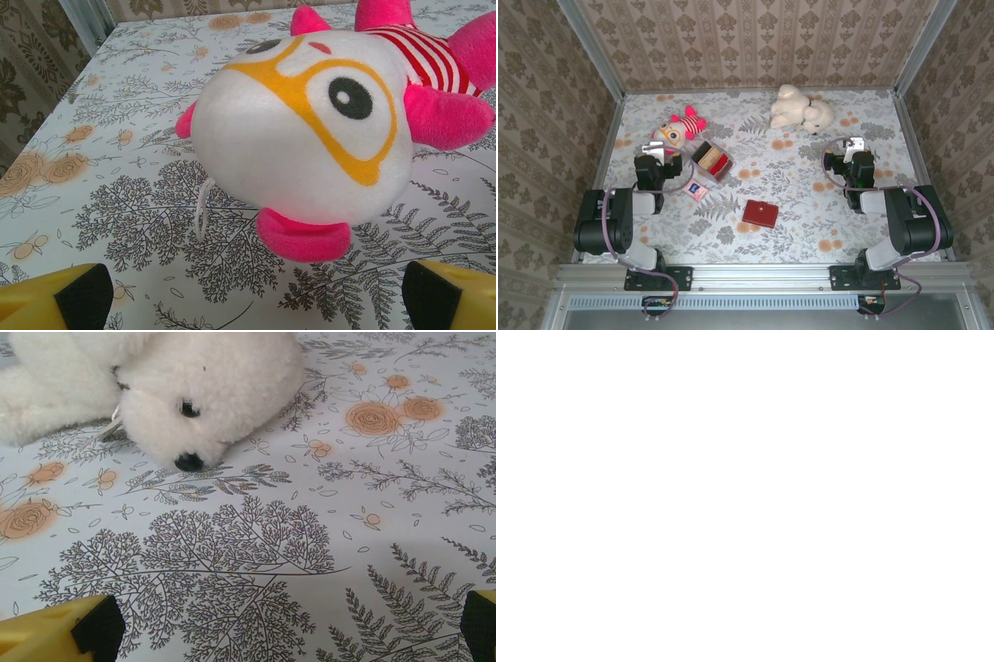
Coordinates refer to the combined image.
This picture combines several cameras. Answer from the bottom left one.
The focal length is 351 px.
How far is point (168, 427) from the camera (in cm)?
20.5
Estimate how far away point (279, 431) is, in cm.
25.9
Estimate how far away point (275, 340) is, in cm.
19.8
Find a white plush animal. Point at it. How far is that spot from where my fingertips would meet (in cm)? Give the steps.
Where the fingertips would meet: at (293, 609), depth ≈ 9.3 cm
White plush animal: at (152, 361), depth ≈ 18.0 cm
Forward = object depth - fingertip depth = 18.0 - 9.3 = 8.7 cm
Right of the fingertips ≈ -7.2 cm
Down from the fingertips ≈ -9.5 cm
Distance = √(forward² + right² + down²) = √(8.7² + (-7.2)² + (-9.5)²) = 14.8 cm
